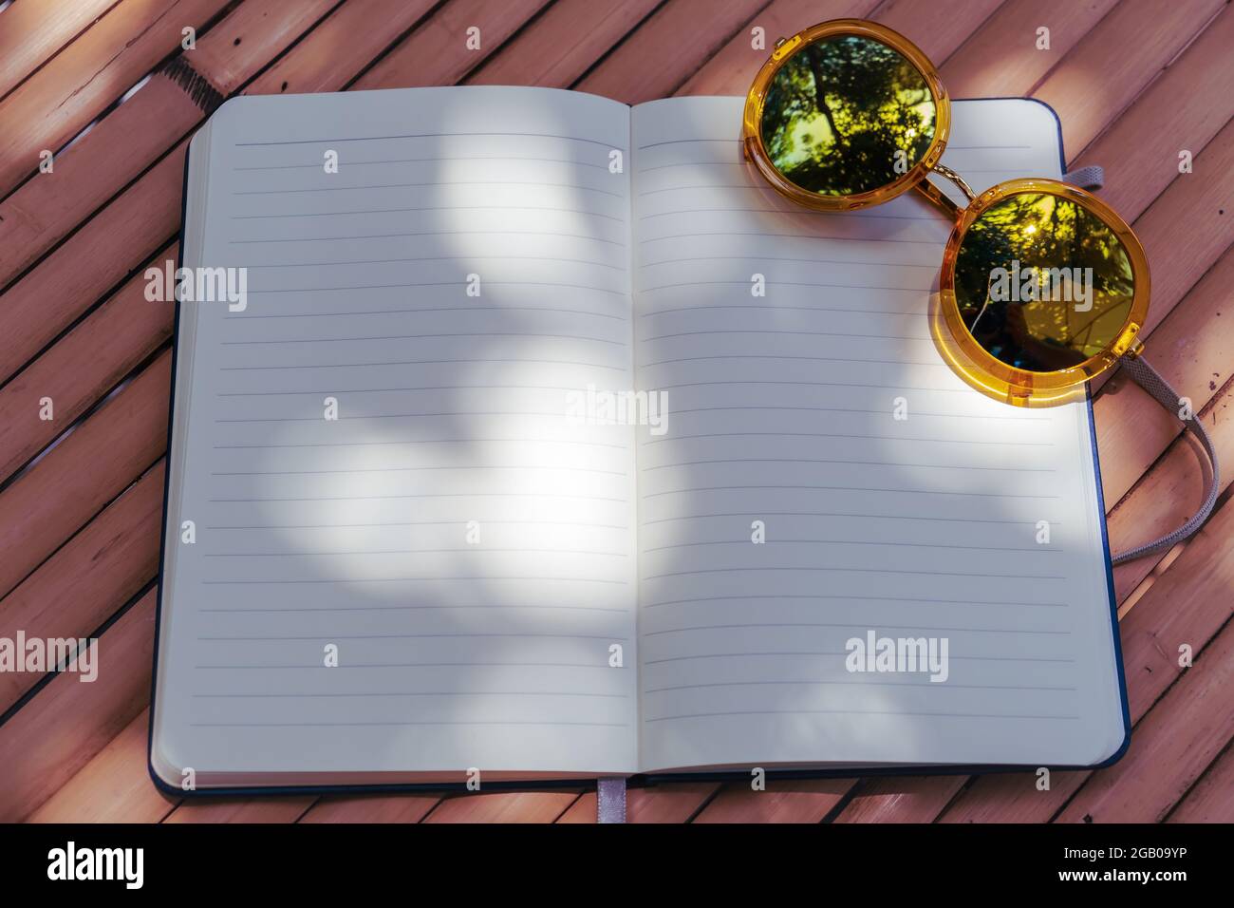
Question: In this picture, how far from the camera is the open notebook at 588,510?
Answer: 45.6 cm

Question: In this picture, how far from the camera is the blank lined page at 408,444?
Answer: 46.2 cm

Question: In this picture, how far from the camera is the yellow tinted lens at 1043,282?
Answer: 46.5 cm

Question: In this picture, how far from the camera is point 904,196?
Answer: 48.5 cm

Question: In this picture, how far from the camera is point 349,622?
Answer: 45.3 cm

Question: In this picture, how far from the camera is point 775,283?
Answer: 47.3 cm

